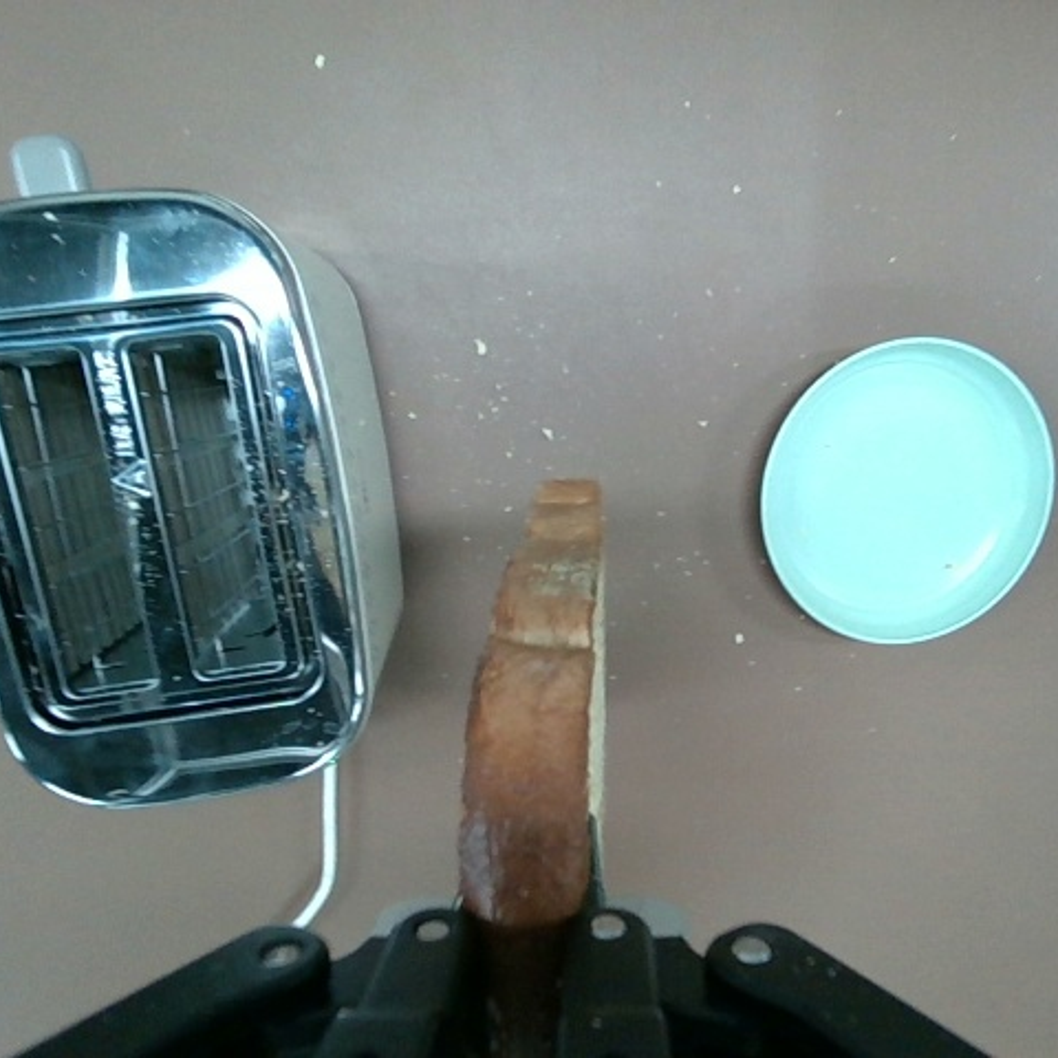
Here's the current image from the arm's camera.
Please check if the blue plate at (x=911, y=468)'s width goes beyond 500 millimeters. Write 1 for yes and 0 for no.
0
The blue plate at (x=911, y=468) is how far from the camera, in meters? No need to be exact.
It's about 0.56 meters away.
